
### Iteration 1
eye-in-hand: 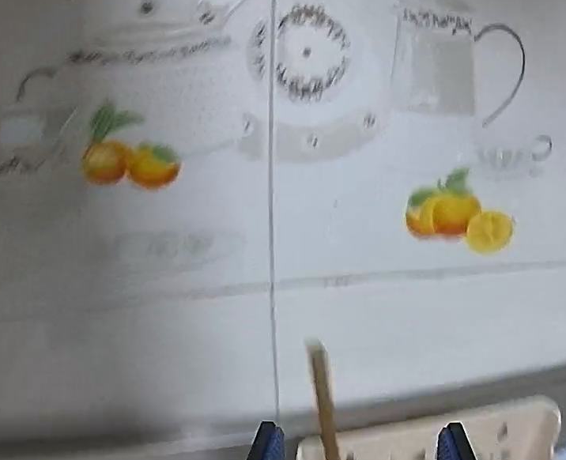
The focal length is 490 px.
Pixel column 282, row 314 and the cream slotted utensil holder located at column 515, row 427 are 0.20 m apart.

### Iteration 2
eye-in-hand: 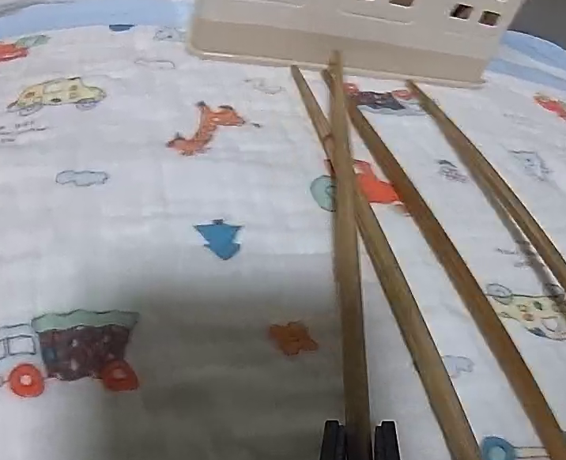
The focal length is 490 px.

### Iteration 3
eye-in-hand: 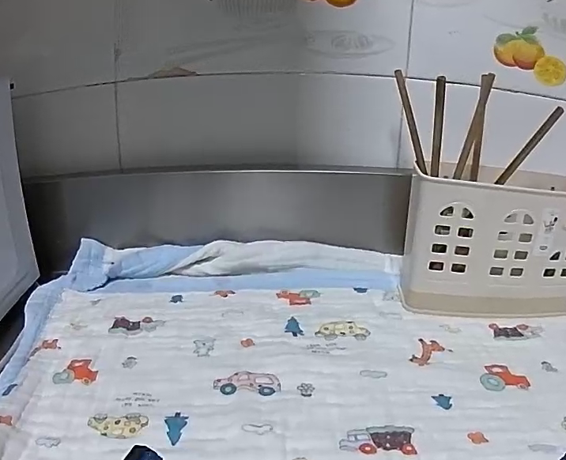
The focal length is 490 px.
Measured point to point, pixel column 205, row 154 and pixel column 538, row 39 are 0.41 m apart.
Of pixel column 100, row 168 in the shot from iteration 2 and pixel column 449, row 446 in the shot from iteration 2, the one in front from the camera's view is pixel column 449, row 446 in the shot from iteration 2.
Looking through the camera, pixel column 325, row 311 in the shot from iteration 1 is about 0.36 m away.
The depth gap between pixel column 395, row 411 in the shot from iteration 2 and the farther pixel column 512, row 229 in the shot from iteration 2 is 0.07 m.
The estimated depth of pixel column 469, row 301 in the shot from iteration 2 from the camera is 0.17 m.
